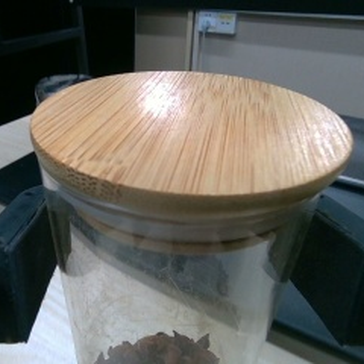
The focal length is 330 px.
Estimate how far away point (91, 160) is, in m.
0.056
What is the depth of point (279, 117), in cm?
7.4
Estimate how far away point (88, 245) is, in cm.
6.1
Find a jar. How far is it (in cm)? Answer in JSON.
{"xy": [179, 228], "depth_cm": 5.2}
